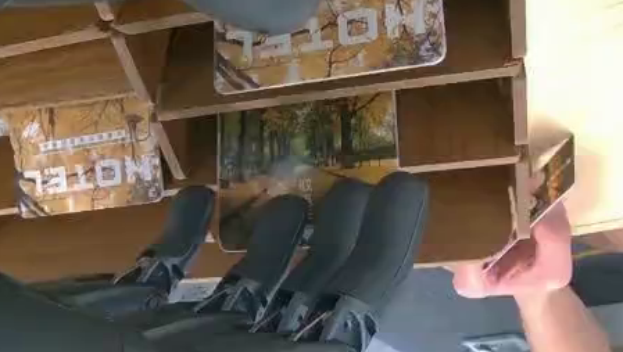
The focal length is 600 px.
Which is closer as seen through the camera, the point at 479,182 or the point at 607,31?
the point at 479,182

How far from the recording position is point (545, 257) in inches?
14.90

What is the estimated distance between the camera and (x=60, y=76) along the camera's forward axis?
6.79 inches

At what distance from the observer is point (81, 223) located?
0.710 ft

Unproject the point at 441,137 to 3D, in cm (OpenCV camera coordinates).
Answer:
(3.6, -1.0, 16.5)

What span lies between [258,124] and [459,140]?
56mm

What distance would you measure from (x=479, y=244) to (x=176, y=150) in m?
0.092

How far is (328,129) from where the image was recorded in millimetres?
167

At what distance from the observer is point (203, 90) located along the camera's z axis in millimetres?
161

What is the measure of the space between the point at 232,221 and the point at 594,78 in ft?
0.754

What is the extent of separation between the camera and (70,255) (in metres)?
0.210

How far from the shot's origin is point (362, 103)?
0.167 metres

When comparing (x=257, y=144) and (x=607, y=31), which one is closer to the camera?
(x=257, y=144)

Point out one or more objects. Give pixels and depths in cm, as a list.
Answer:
- wooden rack [482, 33]: 15.2 cm

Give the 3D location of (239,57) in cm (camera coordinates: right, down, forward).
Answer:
(-1.7, -2.7, 14.1)

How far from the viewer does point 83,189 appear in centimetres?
17.9

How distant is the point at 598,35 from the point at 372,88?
18.4 cm
